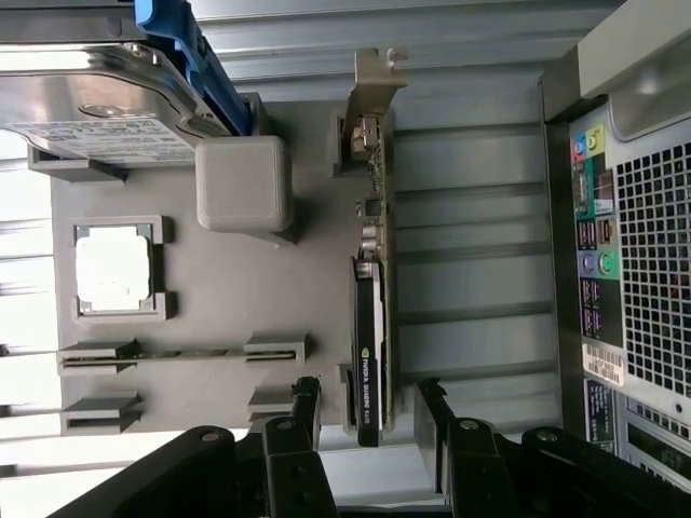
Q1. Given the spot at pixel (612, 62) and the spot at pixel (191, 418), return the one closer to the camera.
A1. spot at pixel (612, 62)

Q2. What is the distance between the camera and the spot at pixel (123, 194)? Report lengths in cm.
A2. 26.9

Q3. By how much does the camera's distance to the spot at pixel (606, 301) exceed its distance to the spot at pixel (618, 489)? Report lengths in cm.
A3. 16.0

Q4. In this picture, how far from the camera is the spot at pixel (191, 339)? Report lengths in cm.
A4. 27.1

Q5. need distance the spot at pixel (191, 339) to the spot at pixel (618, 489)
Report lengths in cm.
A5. 24.4

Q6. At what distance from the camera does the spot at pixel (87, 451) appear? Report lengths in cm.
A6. 28.1

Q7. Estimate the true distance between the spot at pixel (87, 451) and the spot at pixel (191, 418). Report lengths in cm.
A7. 7.8

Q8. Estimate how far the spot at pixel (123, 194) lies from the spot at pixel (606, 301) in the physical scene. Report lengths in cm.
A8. 29.7

